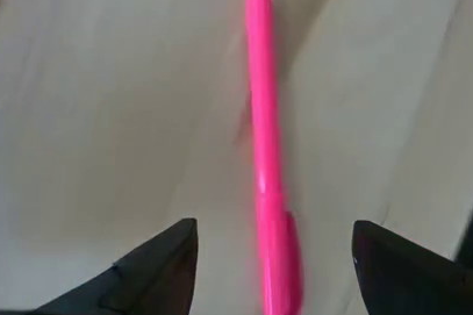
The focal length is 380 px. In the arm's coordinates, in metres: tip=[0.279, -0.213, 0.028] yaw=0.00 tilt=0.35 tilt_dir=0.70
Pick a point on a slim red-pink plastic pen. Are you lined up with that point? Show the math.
Slim red-pink plastic pen: at (266, 170)
Going straight down, the gripper lands at: (245, 208)
Error right in the picture ≈ 0.007 m
Error up in the picture ≈ 0.016 m
Picture right, in the arm's axes = (cos(yaw), sin(yaw)) = (cos(0.00), sin(0.00)) = (1.000, 0.000)
Picture up, in the arm's axes = (-sin(yaw), cos(yaw)) = (0.000, 1.000)
Move = error right · picture right + error up · picture up = 0.007 · (1.000, 0.000) + 0.016 · (0.000, 1.000) = (0.007, 0.016) m
New position = tip + move = (0.279, -0.213) + (0.007, 0.016) = (0.286, -0.197) m
Length of the move = √(0.007² + 0.016²) = 0.017 m
Lined up (within 0.02 m)? 0.017 < 0.02, so yes
